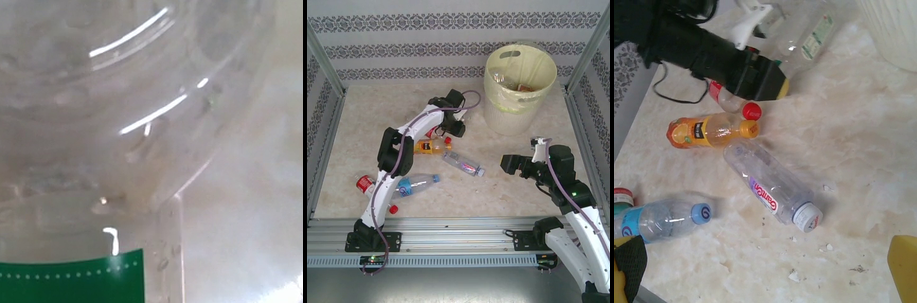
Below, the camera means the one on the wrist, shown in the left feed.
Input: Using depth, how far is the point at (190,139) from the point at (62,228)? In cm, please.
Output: ~6.5 cm.
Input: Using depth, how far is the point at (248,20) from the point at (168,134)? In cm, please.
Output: ~3.7 cm.
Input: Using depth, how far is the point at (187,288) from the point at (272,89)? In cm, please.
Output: ~6.1 cm.
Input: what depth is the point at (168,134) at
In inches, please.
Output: ~4.5 in.
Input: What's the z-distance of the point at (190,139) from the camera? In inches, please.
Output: ~4.6 in.
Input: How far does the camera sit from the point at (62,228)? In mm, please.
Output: ~59 mm.
